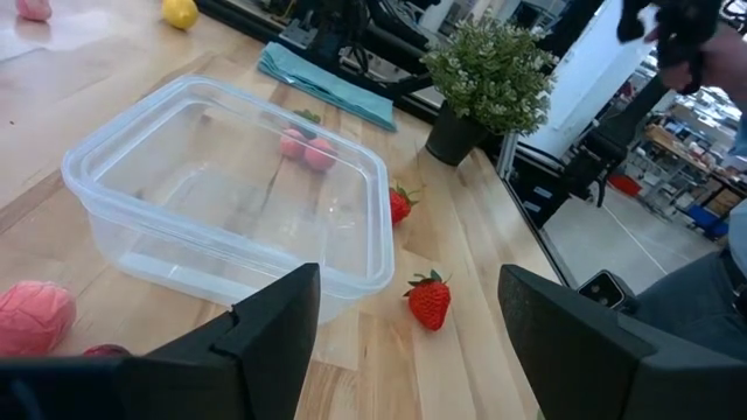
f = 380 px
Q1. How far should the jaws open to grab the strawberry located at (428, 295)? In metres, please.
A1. approximately 0.035m

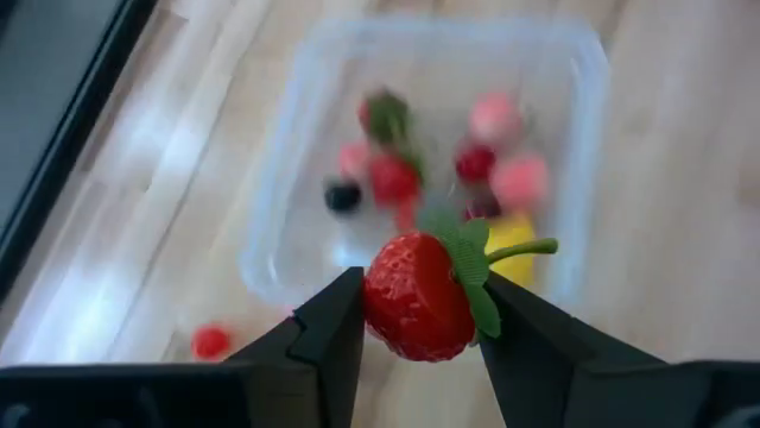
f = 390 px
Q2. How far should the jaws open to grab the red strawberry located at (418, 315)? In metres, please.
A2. approximately 0.023m

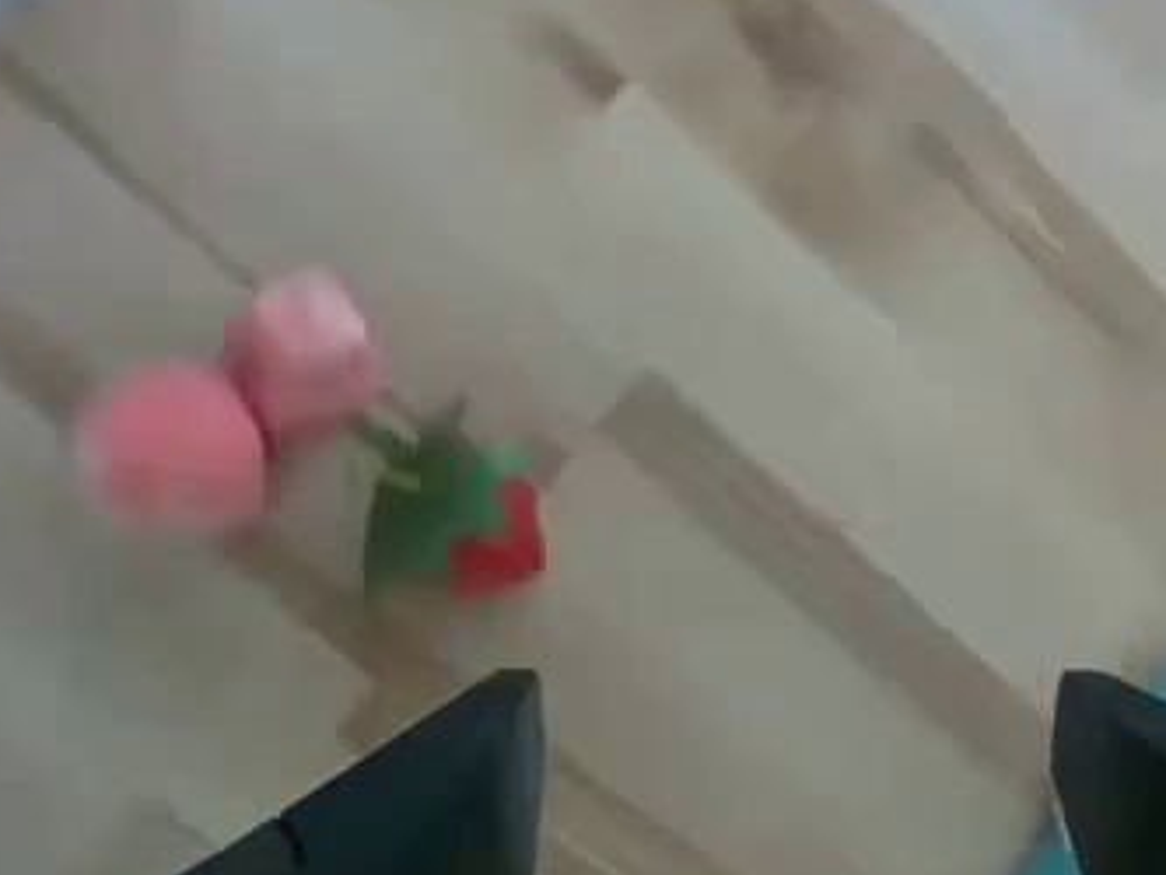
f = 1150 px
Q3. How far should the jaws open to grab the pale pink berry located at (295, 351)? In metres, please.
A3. approximately 0.026m

